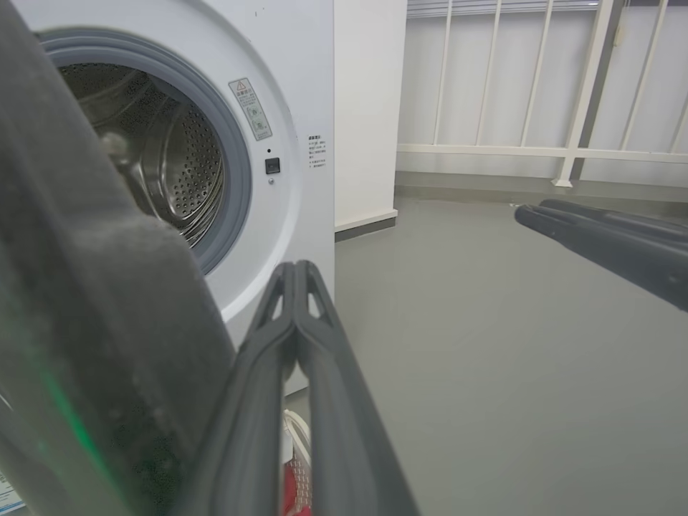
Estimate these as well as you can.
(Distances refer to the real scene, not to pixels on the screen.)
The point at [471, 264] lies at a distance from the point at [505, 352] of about 0.41 m.
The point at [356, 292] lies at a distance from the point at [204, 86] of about 0.75 m.
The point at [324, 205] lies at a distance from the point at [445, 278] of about 0.68 m.
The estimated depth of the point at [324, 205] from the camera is 0.56 m.
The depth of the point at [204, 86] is 0.41 m.
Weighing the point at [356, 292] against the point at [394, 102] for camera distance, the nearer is the point at [356, 292].
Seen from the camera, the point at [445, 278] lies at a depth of 1.13 m.
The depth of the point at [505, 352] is 0.85 m.
